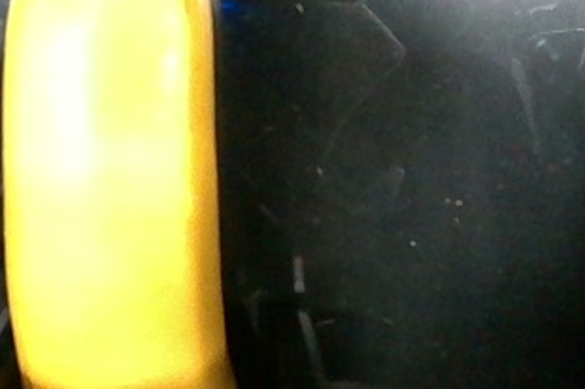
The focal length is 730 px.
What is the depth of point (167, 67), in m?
0.113
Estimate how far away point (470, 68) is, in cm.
14.6
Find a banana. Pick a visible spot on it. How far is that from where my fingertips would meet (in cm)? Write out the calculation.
Where the fingertips would meet: at (154, 371), depth ≈ 16.4 cm
Banana: at (110, 201), depth ≈ 11.4 cm
Forward = object depth - fingertip depth = 11.4 - 16.4 = -5.0 cm
Right of the fingertips ≈ -0.4 cm
Down from the fingertips ≈ -4.6 cm
Total distance = √(forward² + right² + down²) = √((-5.0)² + (-0.4)² + (-4.6)²) = 6.8 cm
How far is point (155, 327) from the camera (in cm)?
11.7
